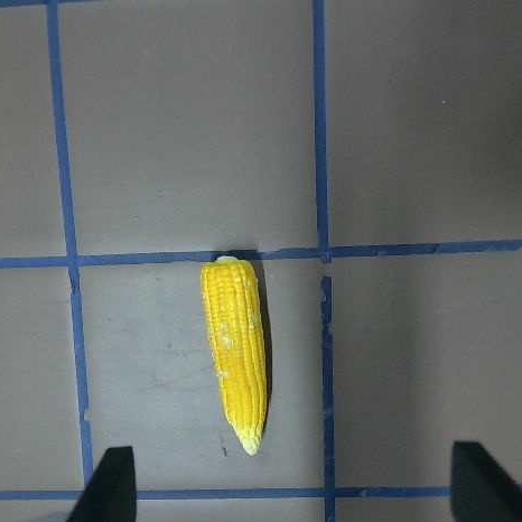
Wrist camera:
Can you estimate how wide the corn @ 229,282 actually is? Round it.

roughly 2 in

